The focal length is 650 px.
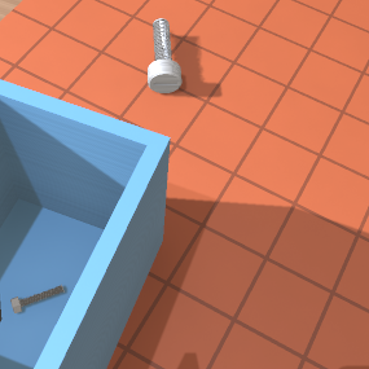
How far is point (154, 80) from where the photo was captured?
1.166 ft

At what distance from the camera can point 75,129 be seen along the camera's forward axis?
25.1 centimetres

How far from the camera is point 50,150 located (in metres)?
0.272

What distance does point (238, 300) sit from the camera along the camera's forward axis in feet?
1.001

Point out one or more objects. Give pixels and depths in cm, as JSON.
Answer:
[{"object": "bolt", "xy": [34, 298], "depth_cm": 29.2}, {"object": "bin", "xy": [12, 236], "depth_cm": 31.2}]

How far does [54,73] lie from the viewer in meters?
0.370

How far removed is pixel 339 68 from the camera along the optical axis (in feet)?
1.265

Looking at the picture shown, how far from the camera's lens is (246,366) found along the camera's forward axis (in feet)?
0.949

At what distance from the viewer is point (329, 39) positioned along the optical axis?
398 millimetres
